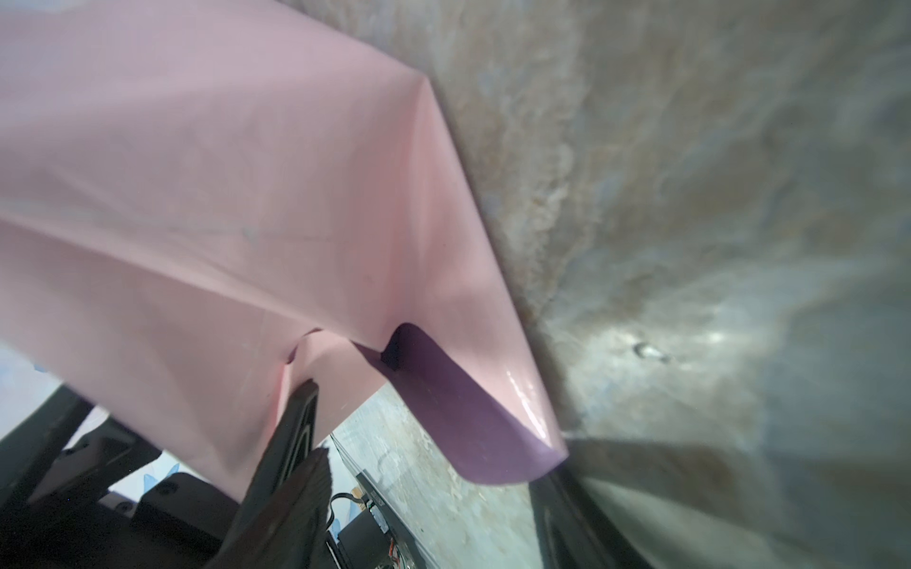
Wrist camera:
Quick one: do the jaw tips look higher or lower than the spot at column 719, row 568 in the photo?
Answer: Higher.
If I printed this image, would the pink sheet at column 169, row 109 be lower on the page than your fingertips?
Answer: No.
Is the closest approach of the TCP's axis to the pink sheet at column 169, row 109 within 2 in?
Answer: No.
